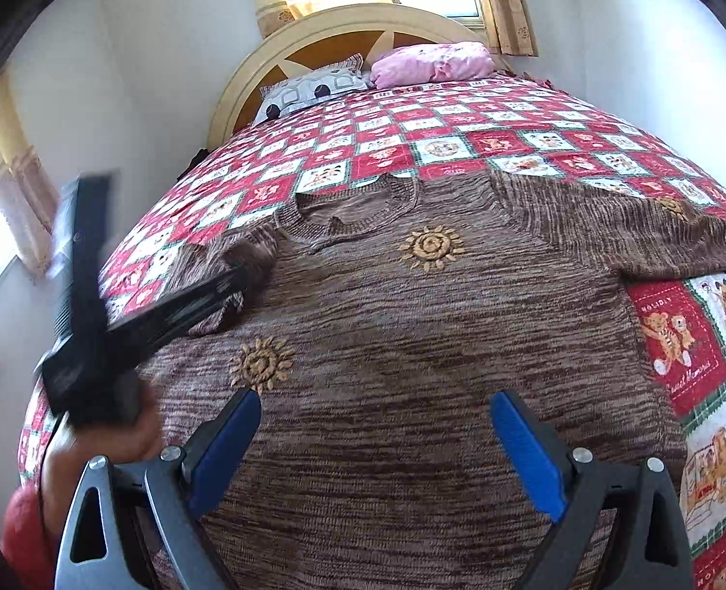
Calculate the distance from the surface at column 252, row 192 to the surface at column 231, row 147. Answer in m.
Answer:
0.784
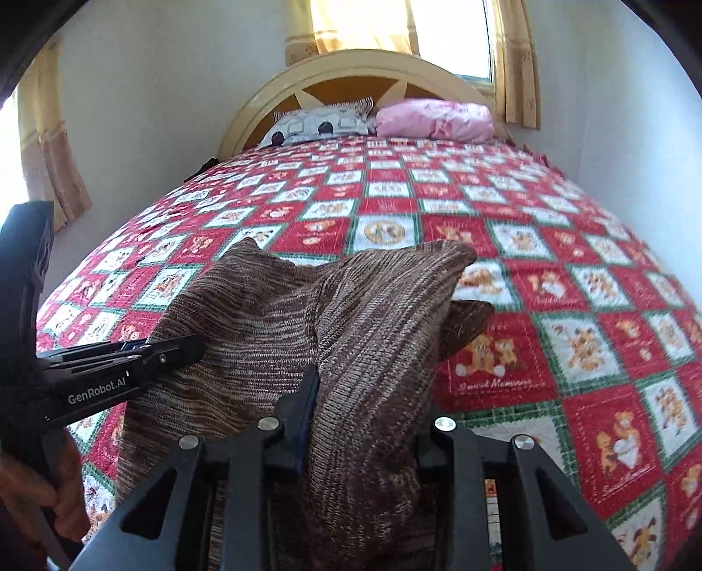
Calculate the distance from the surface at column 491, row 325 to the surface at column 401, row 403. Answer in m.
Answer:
0.155
